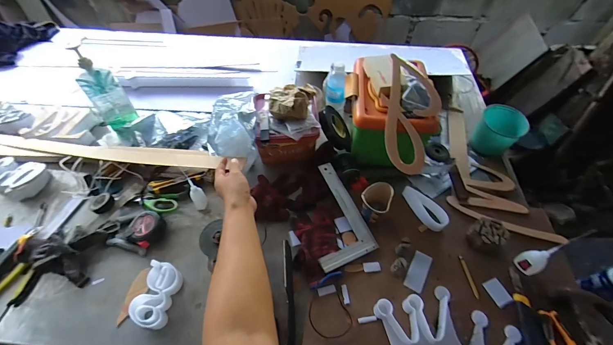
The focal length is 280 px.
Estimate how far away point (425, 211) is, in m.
0.71
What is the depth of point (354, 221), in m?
0.70
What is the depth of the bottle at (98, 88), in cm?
81.8
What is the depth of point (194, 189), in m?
0.71
